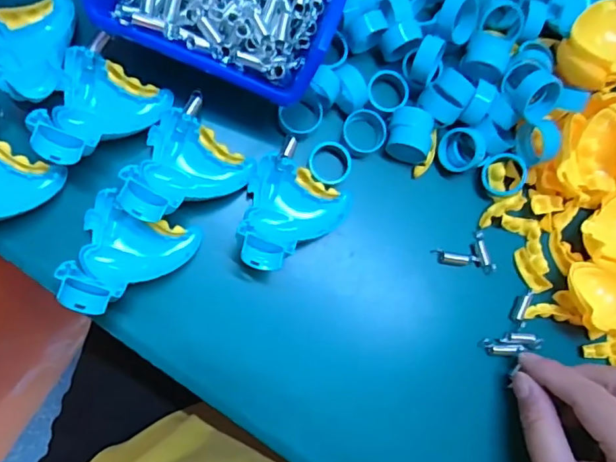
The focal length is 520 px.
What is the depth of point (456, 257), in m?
0.310
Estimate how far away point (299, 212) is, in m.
0.270
